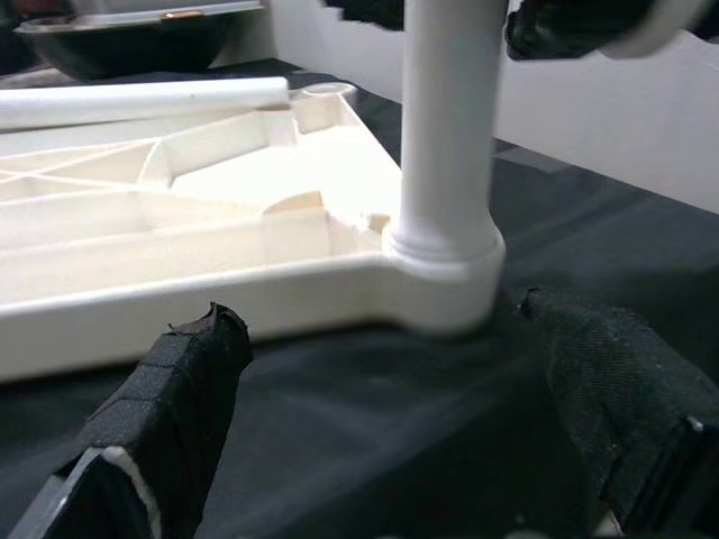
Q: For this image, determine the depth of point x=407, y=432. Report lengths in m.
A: Point x=407, y=432 sits about 0.179 m away.
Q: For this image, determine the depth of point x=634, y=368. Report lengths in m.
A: About 0.070 m from the camera.
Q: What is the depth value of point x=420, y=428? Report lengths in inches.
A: Somewhere near 7.1 in.
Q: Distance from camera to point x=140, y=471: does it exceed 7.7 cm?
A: nope
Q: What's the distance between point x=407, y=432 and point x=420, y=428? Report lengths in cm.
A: Looks like 0.6 cm.
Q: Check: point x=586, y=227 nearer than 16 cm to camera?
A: nope
